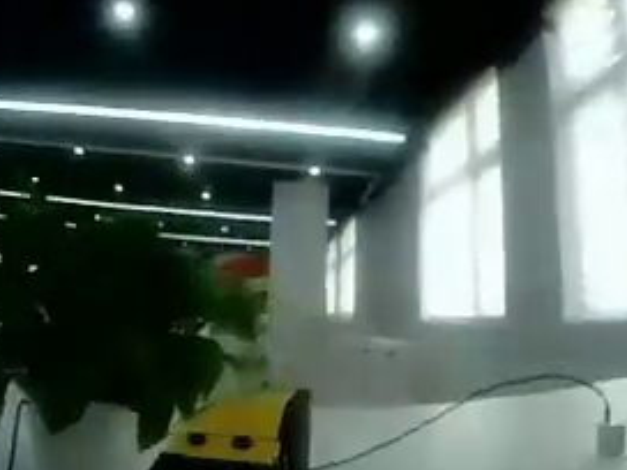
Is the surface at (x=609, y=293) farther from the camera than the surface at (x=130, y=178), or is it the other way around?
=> The surface at (x=130, y=178).
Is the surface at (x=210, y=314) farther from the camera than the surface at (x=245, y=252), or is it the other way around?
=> The surface at (x=245, y=252).
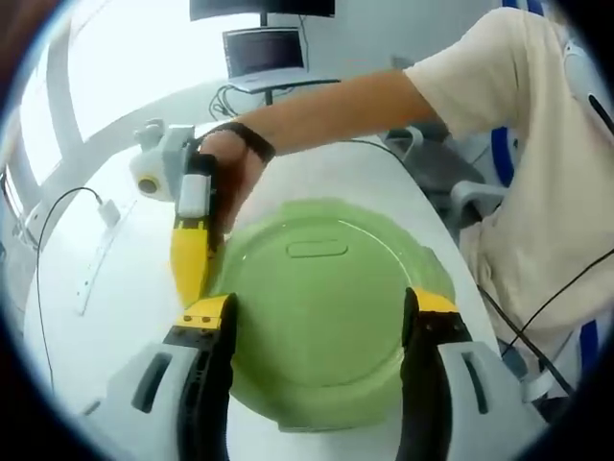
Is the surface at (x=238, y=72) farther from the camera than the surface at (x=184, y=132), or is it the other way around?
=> The surface at (x=238, y=72).
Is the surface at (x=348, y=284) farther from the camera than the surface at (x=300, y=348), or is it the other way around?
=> The surface at (x=348, y=284).
